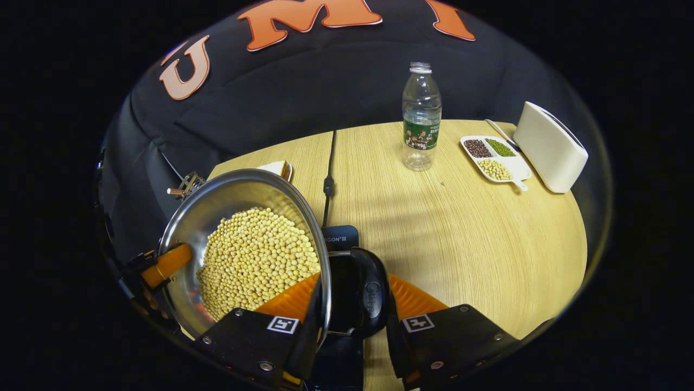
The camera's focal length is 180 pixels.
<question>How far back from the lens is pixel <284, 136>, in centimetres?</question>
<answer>About 52.8 centimetres.</answer>
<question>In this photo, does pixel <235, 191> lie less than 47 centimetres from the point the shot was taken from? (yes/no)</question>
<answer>Yes.</answer>
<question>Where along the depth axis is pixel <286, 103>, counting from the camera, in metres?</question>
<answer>About 0.425 metres.</answer>
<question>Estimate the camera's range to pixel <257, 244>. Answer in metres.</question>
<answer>About 0.196 metres.</answer>
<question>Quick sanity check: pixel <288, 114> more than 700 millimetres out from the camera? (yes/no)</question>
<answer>No.</answer>
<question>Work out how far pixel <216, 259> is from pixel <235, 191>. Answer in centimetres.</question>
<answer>About 12.2 centimetres.</answer>
